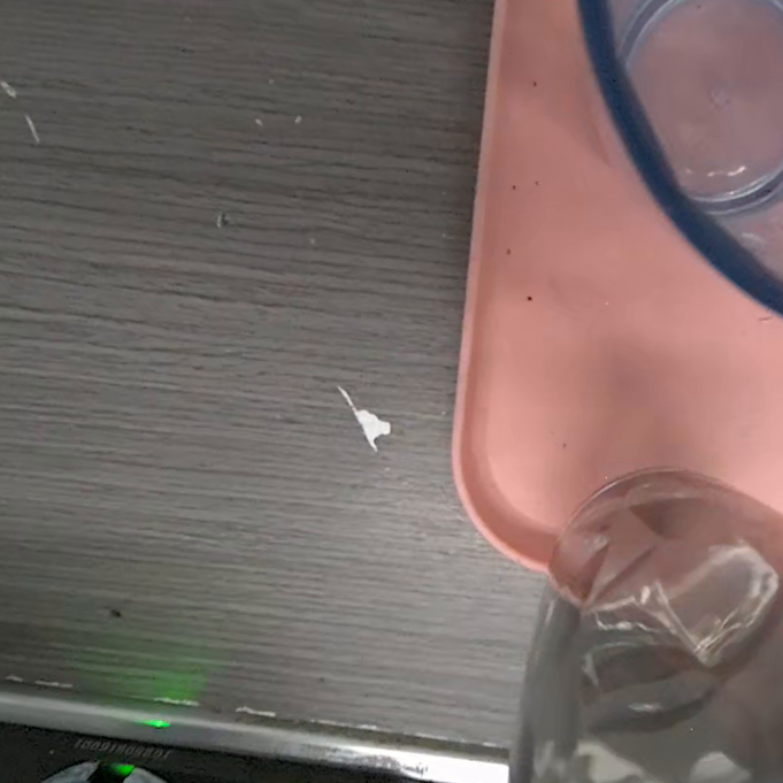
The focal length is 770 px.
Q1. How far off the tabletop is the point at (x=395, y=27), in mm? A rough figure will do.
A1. 0 mm.

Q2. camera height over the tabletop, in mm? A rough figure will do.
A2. 225 mm.

